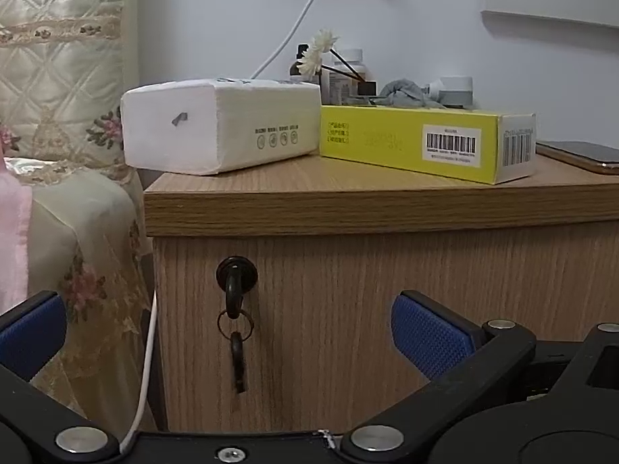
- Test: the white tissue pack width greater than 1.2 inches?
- Yes
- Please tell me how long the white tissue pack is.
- About 6.0 inches
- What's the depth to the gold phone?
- About 11.7 inches
